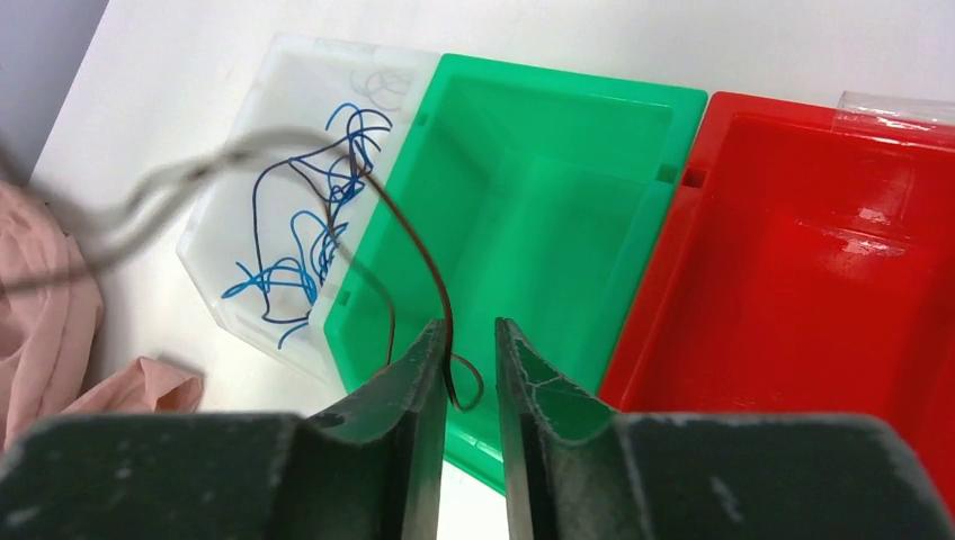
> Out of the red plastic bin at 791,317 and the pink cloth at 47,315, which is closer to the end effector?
red plastic bin
